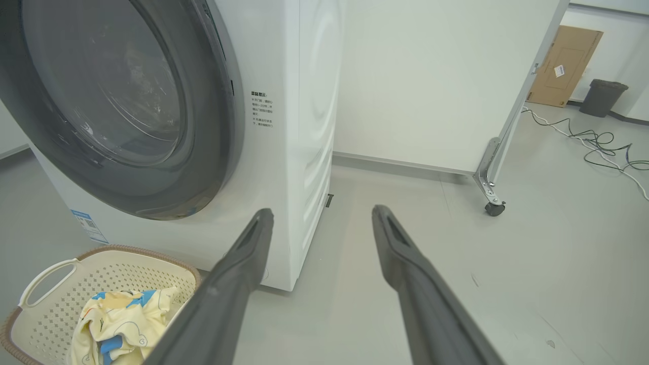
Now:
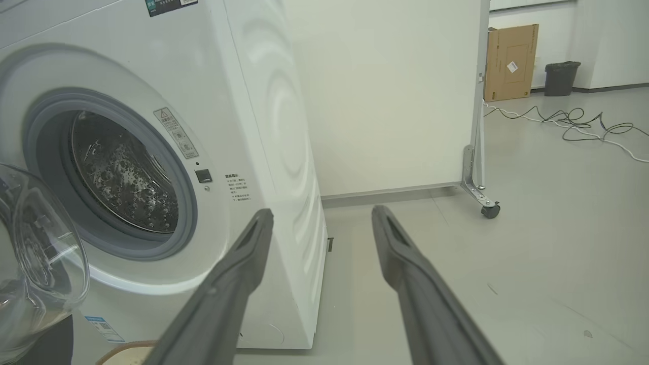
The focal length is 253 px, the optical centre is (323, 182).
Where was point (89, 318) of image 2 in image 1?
[75, 212]
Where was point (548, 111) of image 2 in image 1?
[579, 127]
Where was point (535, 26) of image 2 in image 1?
[599, 34]
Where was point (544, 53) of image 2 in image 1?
[596, 66]
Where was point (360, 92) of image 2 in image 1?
[404, 48]
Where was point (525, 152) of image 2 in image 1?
[544, 161]
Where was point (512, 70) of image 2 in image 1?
[558, 74]
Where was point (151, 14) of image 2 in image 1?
out of view
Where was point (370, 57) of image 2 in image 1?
[428, 10]
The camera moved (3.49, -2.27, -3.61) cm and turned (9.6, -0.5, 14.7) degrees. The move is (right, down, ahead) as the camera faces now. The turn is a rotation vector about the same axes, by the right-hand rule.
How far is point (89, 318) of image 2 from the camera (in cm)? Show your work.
Same point in image 1: (75, 212)
Lens distortion: too large to triangulate
Depth by eye ≈ 59.0 cm
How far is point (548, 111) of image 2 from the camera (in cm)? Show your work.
Same point in image 1: (579, 127)
Lens distortion: too large to triangulate
Depth by eye ≈ 193.0 cm
